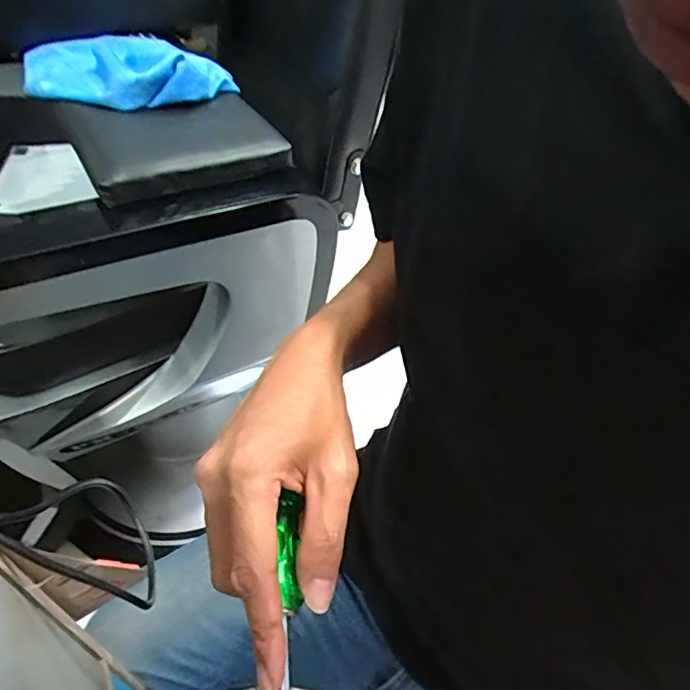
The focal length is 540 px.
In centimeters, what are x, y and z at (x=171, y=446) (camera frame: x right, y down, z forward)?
(-33.3, 19.4, 103.6)

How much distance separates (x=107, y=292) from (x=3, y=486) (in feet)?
2.860

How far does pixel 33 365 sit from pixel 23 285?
0.739 feet

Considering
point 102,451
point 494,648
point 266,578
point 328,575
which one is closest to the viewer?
point 266,578

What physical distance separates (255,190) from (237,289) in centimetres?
13.1

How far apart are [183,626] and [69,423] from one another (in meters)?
0.353

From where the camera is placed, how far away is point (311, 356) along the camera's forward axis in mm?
323

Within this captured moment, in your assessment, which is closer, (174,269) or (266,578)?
(266,578)

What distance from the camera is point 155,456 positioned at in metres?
1.019

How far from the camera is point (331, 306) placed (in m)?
0.369

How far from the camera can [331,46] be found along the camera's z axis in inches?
26.75

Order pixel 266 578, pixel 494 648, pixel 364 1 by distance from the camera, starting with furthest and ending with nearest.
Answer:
1. pixel 364 1
2. pixel 494 648
3. pixel 266 578

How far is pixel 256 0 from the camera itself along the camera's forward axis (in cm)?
77.2

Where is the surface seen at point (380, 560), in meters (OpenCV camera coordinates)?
(0.026, 0.158, 0.396)

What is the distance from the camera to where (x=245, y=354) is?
2.500 ft

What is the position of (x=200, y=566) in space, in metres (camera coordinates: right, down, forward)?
(-0.153, 0.234, 0.570)

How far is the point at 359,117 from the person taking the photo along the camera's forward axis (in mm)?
721

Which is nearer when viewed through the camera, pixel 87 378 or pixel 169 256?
pixel 169 256

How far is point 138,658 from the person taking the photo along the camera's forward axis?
565 millimetres

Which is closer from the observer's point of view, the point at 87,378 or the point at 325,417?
the point at 325,417

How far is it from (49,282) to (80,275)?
0.027 metres

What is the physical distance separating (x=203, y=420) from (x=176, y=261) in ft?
1.791

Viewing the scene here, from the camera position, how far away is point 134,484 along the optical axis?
3.285ft
